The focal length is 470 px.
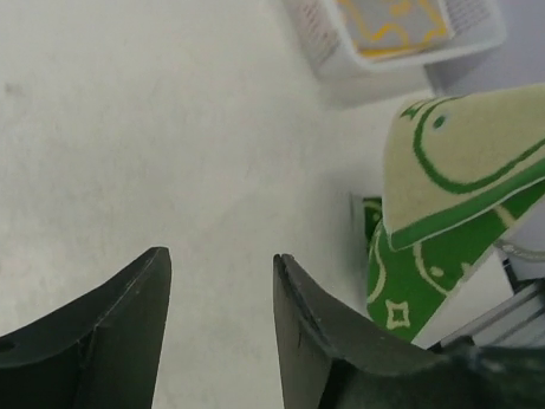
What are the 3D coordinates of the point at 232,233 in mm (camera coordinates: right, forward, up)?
(-48, 544, -34)

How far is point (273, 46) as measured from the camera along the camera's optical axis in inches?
25.48

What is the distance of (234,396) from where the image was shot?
19.53 inches

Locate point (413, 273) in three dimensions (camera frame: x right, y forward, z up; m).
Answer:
(0.135, 0.459, -0.067)

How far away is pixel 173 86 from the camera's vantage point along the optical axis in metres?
0.553

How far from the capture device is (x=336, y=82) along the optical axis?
687mm

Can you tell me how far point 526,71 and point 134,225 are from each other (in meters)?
0.632

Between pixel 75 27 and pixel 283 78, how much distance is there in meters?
0.272

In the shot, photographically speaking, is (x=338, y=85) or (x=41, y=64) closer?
(x=41, y=64)

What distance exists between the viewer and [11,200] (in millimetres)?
435

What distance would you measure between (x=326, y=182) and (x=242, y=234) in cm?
14.9

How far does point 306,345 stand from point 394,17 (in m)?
0.743

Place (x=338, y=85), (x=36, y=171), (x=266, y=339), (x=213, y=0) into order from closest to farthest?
1. (x=36, y=171)
2. (x=266, y=339)
3. (x=213, y=0)
4. (x=338, y=85)

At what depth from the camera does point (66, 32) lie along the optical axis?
0.505 m

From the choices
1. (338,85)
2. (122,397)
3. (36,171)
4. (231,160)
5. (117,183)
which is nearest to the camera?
(122,397)

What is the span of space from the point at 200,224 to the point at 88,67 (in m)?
0.216

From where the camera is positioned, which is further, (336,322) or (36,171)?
(36,171)

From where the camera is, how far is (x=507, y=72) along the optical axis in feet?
2.495

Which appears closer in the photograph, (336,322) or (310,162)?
(336,322)

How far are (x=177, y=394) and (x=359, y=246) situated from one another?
0.993 feet

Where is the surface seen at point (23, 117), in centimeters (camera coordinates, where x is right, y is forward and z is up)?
(-25.7, 45.9, 9.0)

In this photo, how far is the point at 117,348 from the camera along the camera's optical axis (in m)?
0.085

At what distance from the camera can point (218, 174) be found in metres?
0.554
